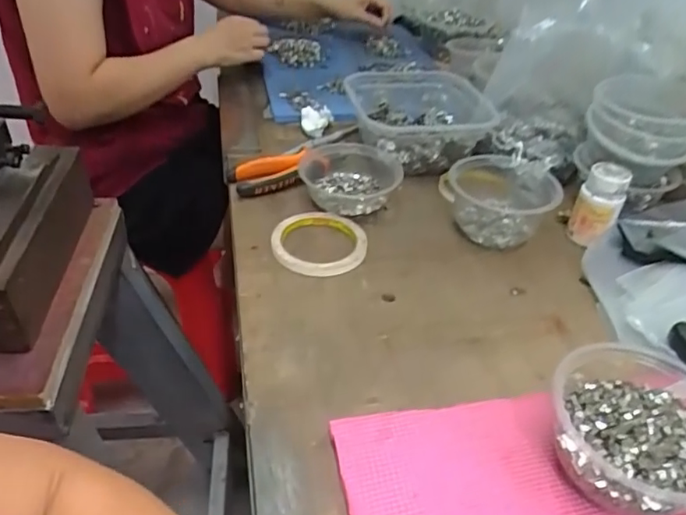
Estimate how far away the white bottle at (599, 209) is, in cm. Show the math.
Edge pixels: (616, 164), (580, 246)
Actual size ≈ 9.4 cm
Size in the image = √((616 - 580)² + (246 - 164)²) = 90 px
Focal length ≈ 560 px
Distance from the camera = focal length × actual size / size in the image = 560 × 9.4 / 90 = 58.5 cm
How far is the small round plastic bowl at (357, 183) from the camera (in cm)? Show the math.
Edge pixels: (299, 175), (403, 175)
Actual size ≈ 12.0 cm
Size in the image = 403 - 299 = 104 px
Distance from the camera = focal length × actual size / size in the image = 560 × 12.0 / 104 = 64.6 cm
